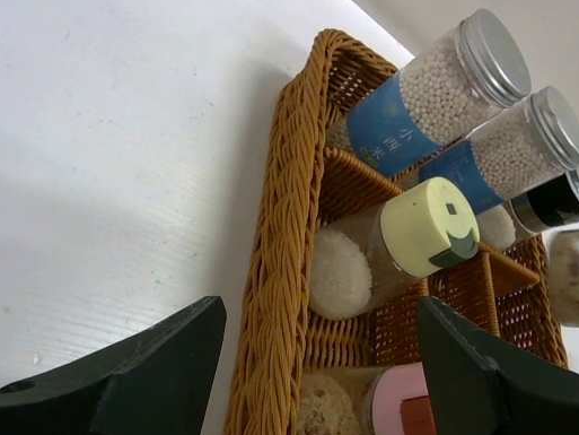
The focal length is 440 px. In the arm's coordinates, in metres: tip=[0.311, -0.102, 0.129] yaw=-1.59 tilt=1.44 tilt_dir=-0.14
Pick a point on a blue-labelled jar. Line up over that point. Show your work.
Blue-labelled jar: at (472, 75)
Spot straight below the gripper: (175, 374)
Offset right in the picture ≈ 0.080 m
Offset up in the picture ≈ 0.151 m
Picture right, in the arm's axes = (cos(yaw), sin(yaw)) = (cos(-1.59), sin(-1.59)) = (-0.019, -1.000)
Picture up, in the arm's axes = (-sin(yaw), cos(yaw)) = (1.000, -0.019)
Move = offset right × picture right + offset up × picture up = 0.080 × (-0.019, -1.000) + 0.151 × (1.000, -0.019) = (0.149, -0.083) m
Goal = tip + move = (0.311, -0.102) + (0.149, -0.083) = (0.460, -0.185) m
Distance to move = √(0.149² + (-0.083)²) = 0.171 m
Already lined up (within 0.02 m)? 0.171 ≥ 0.02, so no
